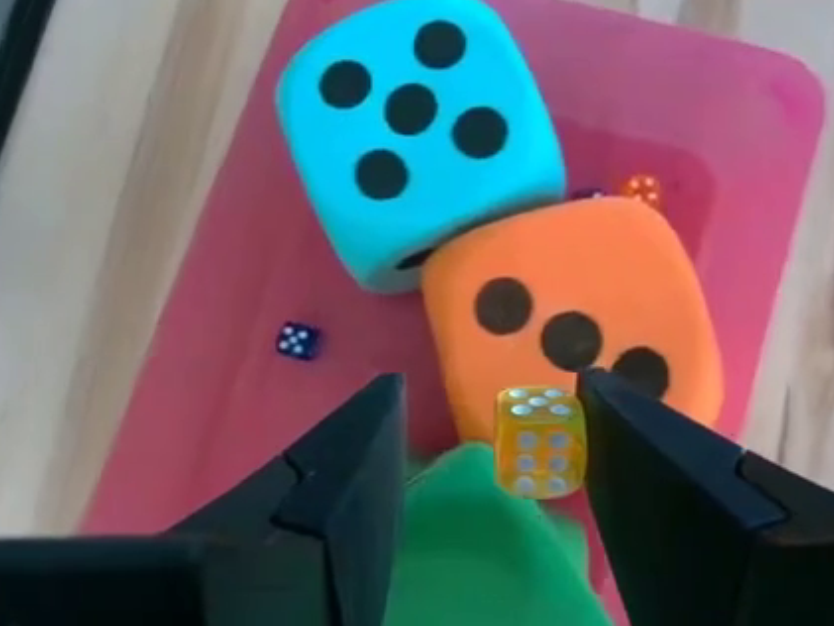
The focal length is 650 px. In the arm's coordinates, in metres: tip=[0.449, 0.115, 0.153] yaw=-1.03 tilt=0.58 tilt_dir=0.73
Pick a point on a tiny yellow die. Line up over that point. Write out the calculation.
Tiny yellow die: pixel (541, 438)
Spot straight below the gripper: (503, 409)
Error right in the image ~ 0.005 m
Error up in the image ~ -0.004 m
Image right, in the arm's axes = (cos(yaw), sin(yaw)) = (cos(-1.03), sin(-1.03)) = (0.515, -0.857)
Image up, in the arm's axes = (-sin(yaw), cos(yaw)) = (0.857, 0.515)
Move = error right * image right + error up * image up = 0.005 * (0.515, -0.857) + (-0.004) * (0.857, 0.515) = (-0.001, -0.006) m
Target = tip + move = (0.449, 0.115) + (-0.001, -0.006) = (0.448, 0.109) m
Distance to move = sqrt((-0.001)**2 + (-0.006)**2) = 0.006 m
Lined up to begin with (within 0.02 m)? 0.006 < 0.02, so yes
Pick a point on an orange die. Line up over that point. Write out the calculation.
Orange die: pixel (575, 331)
Spot straight below the gripper: (503, 409)
Error right in the image ~ 0.019 m
Error up in the image ~ 0.026 m
Image right, in the arm's axes = (cos(yaw), sin(yaw)) = (cos(-1.03), sin(-1.03)) = (0.515, -0.857)
Image up, in the arm's axes = (-sin(yaw), cos(yaw)) = (0.857, 0.515)
Move = error right * image right + error up * image up = 0.019 * (0.515, -0.857) + 0.026 * (0.857, 0.515) = (0.032, -0.003) m
Target = tip + move = (0.449, 0.115) + (0.032, -0.003) = (0.481, 0.112) m
Distance to move = sqrt(0.032**2 + (-0.003)**2) = 0.032 m
Lined up to begin with (within 0.02 m)? 0.032 >= 0.02, so no
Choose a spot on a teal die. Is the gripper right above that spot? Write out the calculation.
Teal die: pixel (407, 133)
Spot straight below the gripper: (503, 409)
Error right in the image ~ -0.030 m
Error up in the image ~ 0.088 m
Image right, in the arm's axes = (cos(yaw), sin(yaw)) = (cos(-1.03), sin(-1.03)) = (0.515, -0.857)
Image up, in the arm's axes = (-sin(yaw), cos(yaw)) = (0.857, 0.515)
Move = error right * image right + error up * image up = -0.030 * (0.515, -0.857) + 0.088 * (0.857, 0.515) = (0.060, 0.071) m
Target = tip + move = (0.449, 0.115) + (0.060, 0.071) = (0.509, 0.186) m
Distance to move = sqrt(0.060**2 + 0.071**2) = 0.093 m
Lined up (within 0.02 m)? 0.093 >= 0.02, so no
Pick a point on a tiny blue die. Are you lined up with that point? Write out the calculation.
Tiny blue die: pixel (292, 341)
Spot straight below the gripper: (503, 409)
Error right in the image ~ -0.091 m
Error up in the image ~ 0.035 m
Image right, in the arm's axes = (cos(yaw), sin(yaw)) = (cos(-1.03), sin(-1.03)) = (0.515, -0.857)
Image up, in the arm's axes = (-sin(yaw), cos(yaw)) = (0.857, 0.515)
Move = error right * image right + error up * image up = -0.091 * (0.515, -0.857) + 0.035 * (0.857, 0.515) = (-0.017, 0.096) m
Target = tip + move = (0.449, 0.115) + (-0.017, 0.096) = (0.432, 0.211) m
Distance to move = sqrt((-0.017)**2 + 0.096**2) = 0.097 m
Lined up (within 0.02 m)? 0.097 >= 0.02, so no
